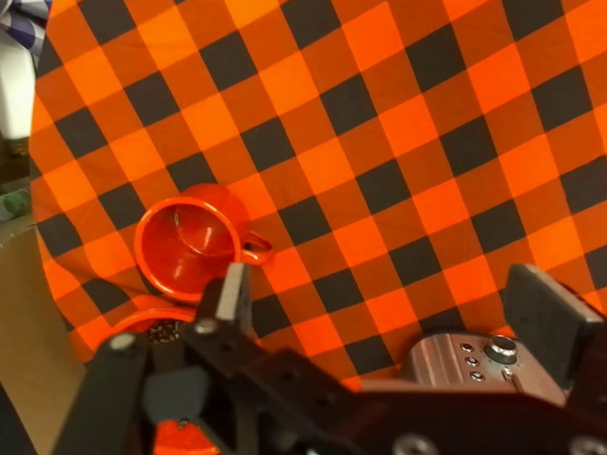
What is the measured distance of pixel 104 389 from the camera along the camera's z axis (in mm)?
91

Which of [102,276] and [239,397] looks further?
[102,276]

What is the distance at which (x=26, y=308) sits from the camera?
890 millimetres

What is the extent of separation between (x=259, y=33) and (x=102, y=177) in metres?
0.214

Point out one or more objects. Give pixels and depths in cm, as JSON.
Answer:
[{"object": "toaster", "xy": [439, 364], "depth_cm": 42.2}]

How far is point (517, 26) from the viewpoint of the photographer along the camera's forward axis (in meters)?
0.388

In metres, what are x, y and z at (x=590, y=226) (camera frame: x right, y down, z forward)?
(0.262, -0.001, 0.432)

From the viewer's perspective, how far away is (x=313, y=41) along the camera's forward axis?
1.337 feet

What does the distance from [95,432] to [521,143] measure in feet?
1.380

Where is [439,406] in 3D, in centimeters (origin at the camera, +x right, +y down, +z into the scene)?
(2.7, 3.5, 9.3)

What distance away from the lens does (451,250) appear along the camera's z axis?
45.2cm

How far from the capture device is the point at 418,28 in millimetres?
395

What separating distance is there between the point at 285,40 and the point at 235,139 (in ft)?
0.328

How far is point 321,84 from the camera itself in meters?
0.418

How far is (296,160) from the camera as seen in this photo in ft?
1.448

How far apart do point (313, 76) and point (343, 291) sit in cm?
21.3

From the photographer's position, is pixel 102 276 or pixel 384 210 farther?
pixel 102 276
